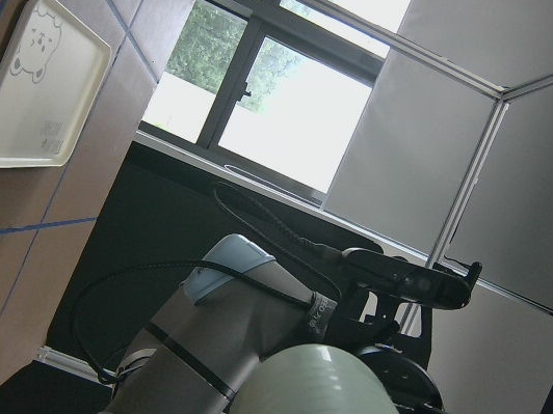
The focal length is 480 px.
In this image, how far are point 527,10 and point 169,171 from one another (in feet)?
6.434

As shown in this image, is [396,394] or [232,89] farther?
[232,89]

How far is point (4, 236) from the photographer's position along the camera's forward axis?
76.4 centimetres

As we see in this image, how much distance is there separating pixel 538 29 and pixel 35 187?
2543 millimetres

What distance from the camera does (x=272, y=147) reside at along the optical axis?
266.2cm

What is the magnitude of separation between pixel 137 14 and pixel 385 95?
1689 mm

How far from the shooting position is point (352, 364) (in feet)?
0.520

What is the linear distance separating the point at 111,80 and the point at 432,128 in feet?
6.056

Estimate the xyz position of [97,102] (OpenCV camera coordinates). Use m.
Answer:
(-0.334, -0.195, 0.915)

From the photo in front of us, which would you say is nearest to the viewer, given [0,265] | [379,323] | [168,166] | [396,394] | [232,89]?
[396,394]

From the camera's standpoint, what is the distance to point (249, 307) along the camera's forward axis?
433 mm

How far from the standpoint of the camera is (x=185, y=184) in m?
2.093

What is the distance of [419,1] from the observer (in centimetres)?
242.1

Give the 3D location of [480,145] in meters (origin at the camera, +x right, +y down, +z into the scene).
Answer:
(0.590, -0.177, 1.384)

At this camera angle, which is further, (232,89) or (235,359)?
(232,89)

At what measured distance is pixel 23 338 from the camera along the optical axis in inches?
43.36

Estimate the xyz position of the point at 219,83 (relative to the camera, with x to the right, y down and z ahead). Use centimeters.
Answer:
(-30.5, -66.8, 263.8)

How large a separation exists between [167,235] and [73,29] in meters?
1.298

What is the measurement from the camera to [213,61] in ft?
8.637

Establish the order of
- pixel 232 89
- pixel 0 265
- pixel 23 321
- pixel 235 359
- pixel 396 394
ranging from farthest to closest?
1. pixel 232 89
2. pixel 23 321
3. pixel 0 265
4. pixel 235 359
5. pixel 396 394

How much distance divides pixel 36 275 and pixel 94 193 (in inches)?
9.47

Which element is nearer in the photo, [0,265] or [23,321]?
[0,265]

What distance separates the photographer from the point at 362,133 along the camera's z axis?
2409 mm
